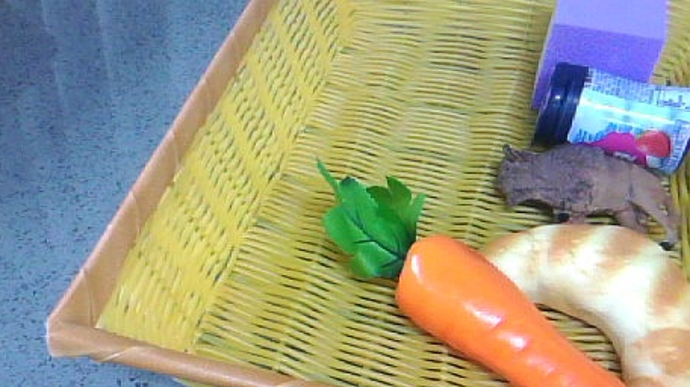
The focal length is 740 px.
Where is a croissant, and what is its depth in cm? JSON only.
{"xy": [625, 306], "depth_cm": 31.8}
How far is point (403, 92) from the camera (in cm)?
45.8
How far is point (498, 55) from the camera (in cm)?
48.8
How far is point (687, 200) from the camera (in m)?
0.40
